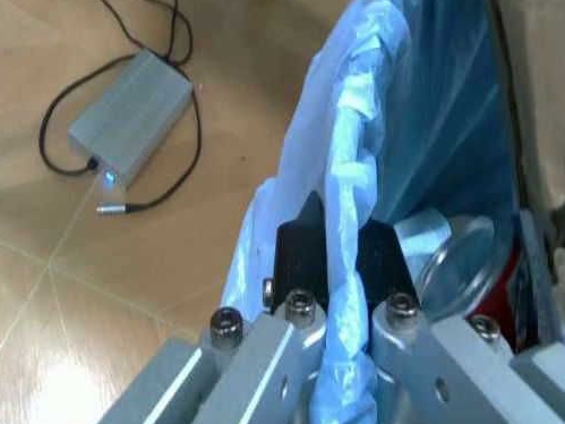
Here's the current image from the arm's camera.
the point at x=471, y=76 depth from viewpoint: 16.6 cm.
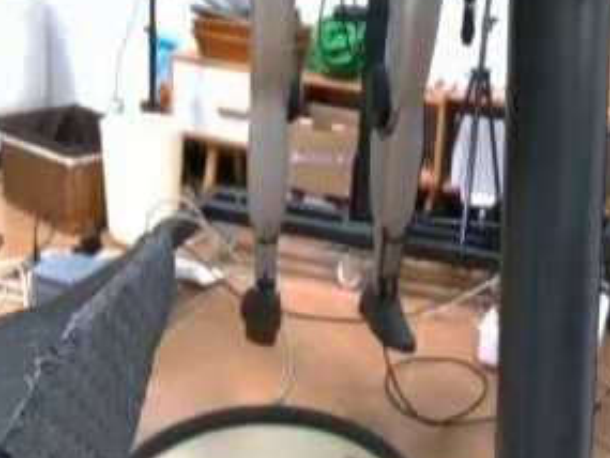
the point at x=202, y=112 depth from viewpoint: 251.7 cm.
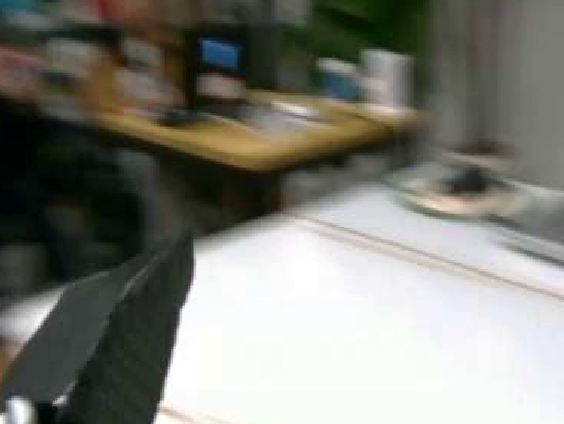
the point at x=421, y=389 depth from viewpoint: 38.7 cm.
